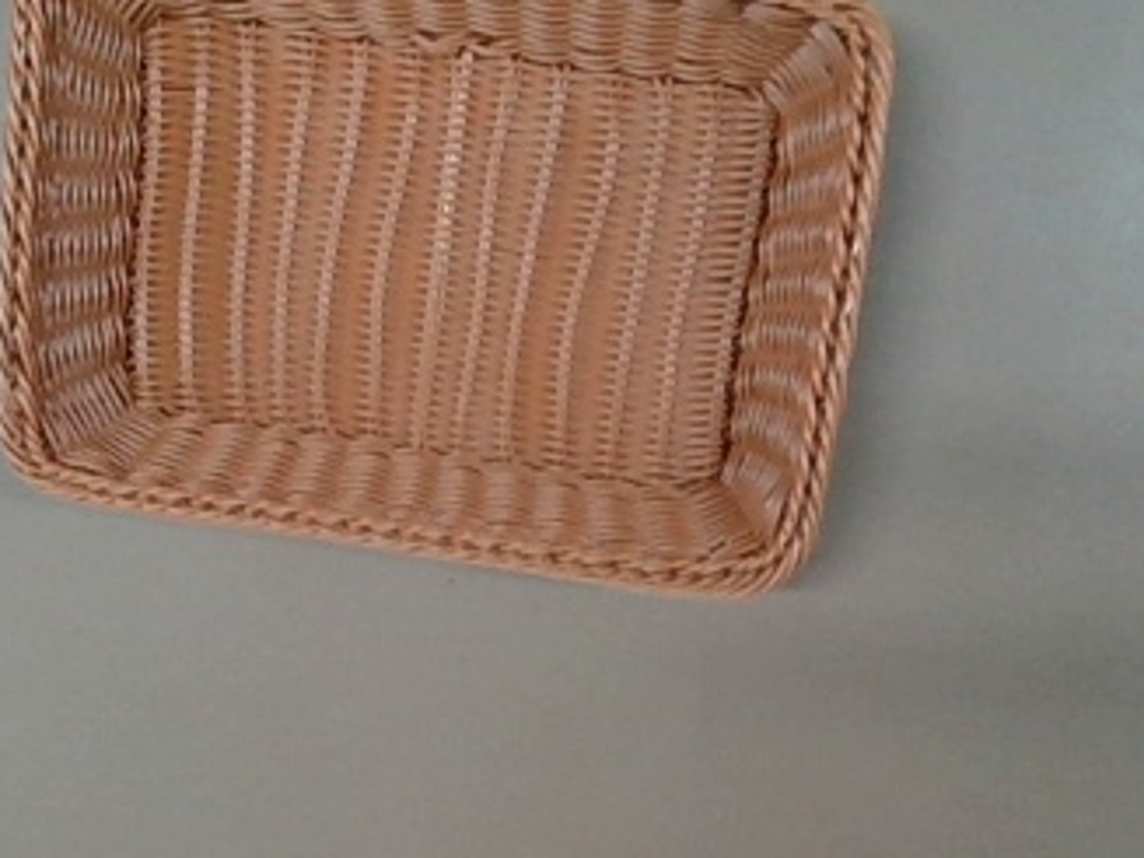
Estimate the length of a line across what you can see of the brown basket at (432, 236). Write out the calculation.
True size ~ 34.4 cm
Edges: (4, 180), (854, 297)
Size in pixels = sqrt((854 - 4)**2 + (297 - 180)**2) = 858 px
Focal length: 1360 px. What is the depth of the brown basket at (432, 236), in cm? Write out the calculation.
Distance from the camera = focal length * true size / size in pixels = 1360 * 34.4 / 858 = 54.5 cm
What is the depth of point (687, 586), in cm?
56.3
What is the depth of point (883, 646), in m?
0.623
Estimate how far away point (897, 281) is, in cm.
59.4
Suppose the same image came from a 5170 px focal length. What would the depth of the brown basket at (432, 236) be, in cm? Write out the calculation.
Distance from the camera = focal length * true size / size in pixels = 5170 * 34.4 / 858 = 207.3 cm
